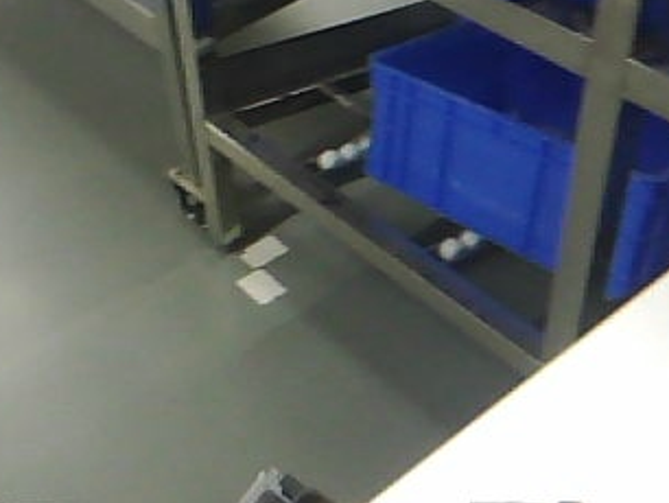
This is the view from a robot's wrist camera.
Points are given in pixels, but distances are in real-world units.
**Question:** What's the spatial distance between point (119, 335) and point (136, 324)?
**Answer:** I get 0.1 feet.

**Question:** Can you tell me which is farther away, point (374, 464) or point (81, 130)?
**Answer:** Point (81, 130) is farther.

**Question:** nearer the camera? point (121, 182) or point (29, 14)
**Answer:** Point (121, 182) is nearer the lens.

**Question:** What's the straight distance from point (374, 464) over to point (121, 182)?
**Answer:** The distance is about 2.4 feet.

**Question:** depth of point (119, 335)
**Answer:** Close to 5.4 feet.

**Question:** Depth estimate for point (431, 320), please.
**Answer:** Roughly 5.3 feet from the viewpoint.

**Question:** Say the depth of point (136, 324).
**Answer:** Estimated at 5.4 feet.

